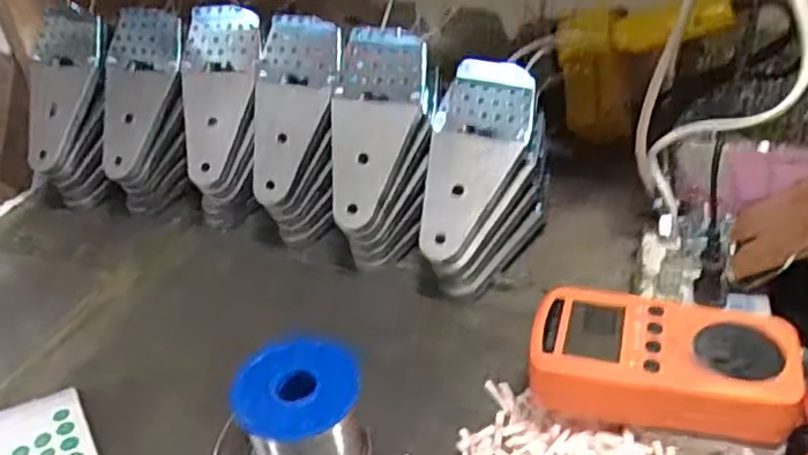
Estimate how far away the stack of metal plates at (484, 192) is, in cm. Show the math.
Edges: (499, 62), (472, 297)
Physical span ≈ 16.8 cm
Span in pixels = √((499 - 472)² + (297 - 62)²) = 237 px
Focal length ≈ 740 px
Distance from the camera = focal length × physical span / span in pixels = 740 × 16.8 / 237 = 52.5 cm
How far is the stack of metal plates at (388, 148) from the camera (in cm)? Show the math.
Edges: (382, 28), (382, 267)
Physical span ≈ 17.4 cm
Span in pixels = 267 - 28 = 239 px
Distance from the camera = focal length × physical span / span in pixels = 740 × 17.4 / 239 = 53.9 cm
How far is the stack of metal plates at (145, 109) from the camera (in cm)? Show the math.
Edges: (138, 6), (146, 214)
Physical span ≈ 17.6 cm
Span in pixels = √((146 - 138)² + (214 - 6)²) = 208 px
Distance from the camera = focal length × physical span / span in pixels = 740 × 17.6 / 208 = 62.6 cm
